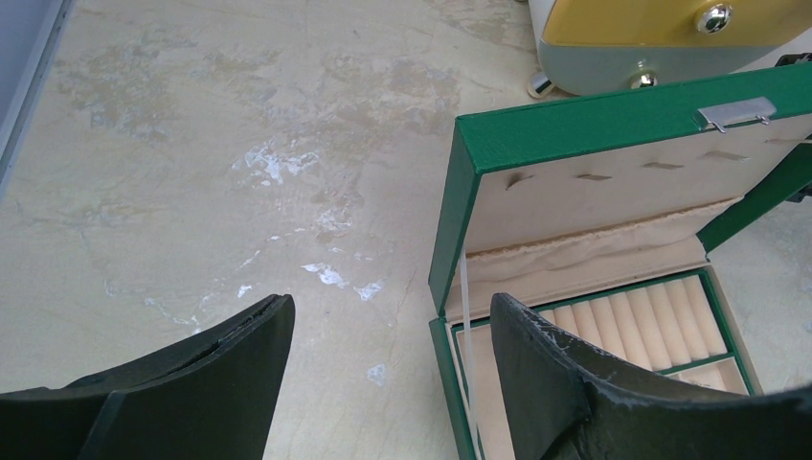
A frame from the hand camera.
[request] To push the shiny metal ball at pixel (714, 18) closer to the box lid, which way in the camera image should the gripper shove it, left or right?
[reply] left
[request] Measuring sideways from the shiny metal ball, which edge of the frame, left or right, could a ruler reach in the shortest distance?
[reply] right
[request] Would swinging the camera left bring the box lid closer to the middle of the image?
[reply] no
